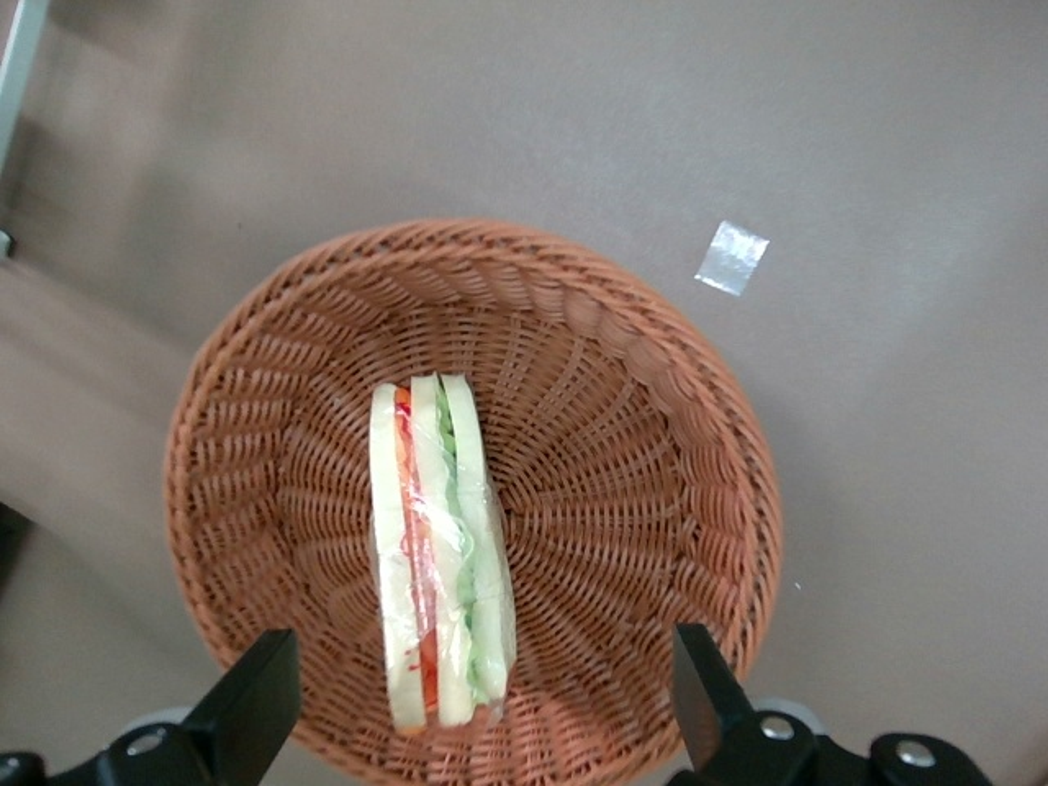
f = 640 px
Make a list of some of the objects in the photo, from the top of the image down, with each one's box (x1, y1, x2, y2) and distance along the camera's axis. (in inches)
1. brown wicker basket: [167, 221, 781, 784]; 12.5 in
2. silver tape piece: [694, 221, 770, 296]; 12.1 in
3. wrapped sandwich: [370, 375, 516, 734]; 9.6 in

